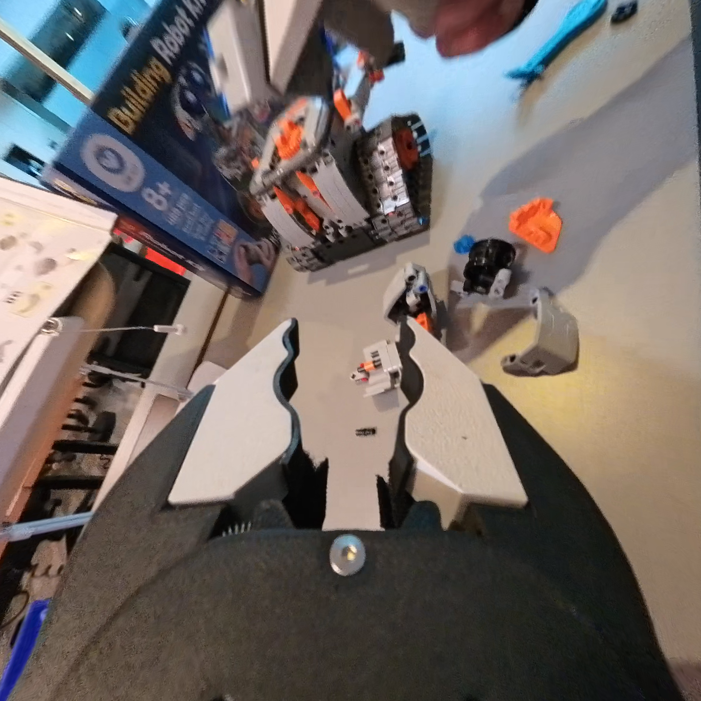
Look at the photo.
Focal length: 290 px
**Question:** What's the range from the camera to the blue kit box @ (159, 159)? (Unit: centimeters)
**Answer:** The blue kit box @ (159, 159) sits about 29.9 cm away.

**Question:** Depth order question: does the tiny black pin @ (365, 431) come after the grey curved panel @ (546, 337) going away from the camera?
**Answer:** yes

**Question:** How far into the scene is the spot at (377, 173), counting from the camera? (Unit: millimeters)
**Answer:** Its depth is about 248 mm.

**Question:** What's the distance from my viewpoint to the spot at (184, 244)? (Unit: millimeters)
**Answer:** It's roughly 324 mm from the lens.

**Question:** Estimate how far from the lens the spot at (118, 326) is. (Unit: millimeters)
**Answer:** About 1231 mm from the camera.

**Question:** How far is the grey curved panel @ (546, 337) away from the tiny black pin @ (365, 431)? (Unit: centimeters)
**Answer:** I'd say 13.9 cm.

